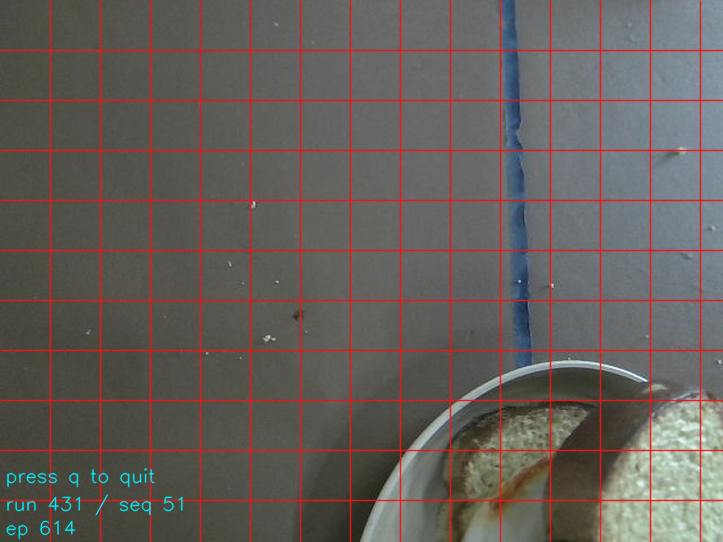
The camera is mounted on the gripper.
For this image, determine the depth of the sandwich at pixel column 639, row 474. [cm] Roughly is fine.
17cm.

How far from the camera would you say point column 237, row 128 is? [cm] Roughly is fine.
23cm.

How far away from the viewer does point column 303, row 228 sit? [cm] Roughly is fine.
23cm.

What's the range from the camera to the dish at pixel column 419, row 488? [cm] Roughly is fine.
22cm.

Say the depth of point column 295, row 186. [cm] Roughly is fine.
23cm.

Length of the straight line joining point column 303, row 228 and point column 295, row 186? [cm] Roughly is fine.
2cm.

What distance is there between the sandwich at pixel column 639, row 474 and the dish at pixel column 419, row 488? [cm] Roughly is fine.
9cm.

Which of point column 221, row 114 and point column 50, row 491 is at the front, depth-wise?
Point column 50, row 491.

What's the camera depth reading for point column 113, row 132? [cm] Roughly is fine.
21cm.

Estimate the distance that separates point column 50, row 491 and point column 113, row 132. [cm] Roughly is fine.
14cm.

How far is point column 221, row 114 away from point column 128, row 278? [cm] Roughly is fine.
8cm.

